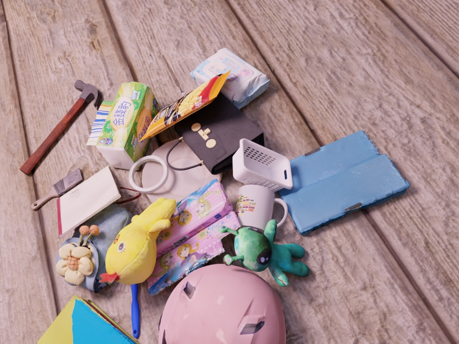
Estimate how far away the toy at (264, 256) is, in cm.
80.9
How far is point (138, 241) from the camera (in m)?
0.81
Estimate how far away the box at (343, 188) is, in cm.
90.6
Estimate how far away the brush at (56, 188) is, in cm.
108.3
